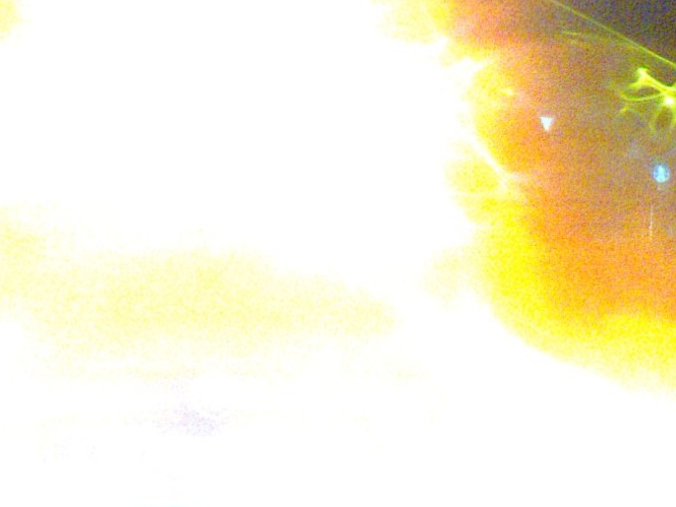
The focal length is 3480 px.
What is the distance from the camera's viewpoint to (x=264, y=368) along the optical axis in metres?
6.41

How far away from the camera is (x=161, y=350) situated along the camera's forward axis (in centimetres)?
642

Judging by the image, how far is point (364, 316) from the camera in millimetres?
6409

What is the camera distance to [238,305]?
6407 mm

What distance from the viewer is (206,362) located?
642 cm

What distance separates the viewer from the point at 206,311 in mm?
6428

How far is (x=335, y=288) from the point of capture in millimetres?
6408

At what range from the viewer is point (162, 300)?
645cm
